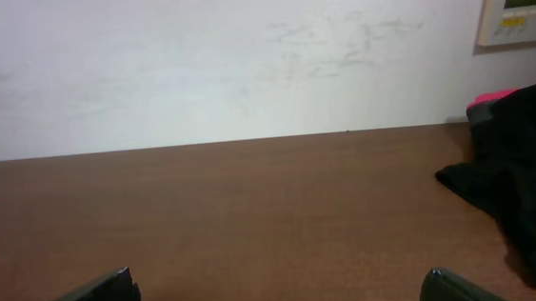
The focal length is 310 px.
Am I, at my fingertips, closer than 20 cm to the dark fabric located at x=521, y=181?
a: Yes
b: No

b

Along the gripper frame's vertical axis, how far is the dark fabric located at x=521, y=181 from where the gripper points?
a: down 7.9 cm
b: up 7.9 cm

a

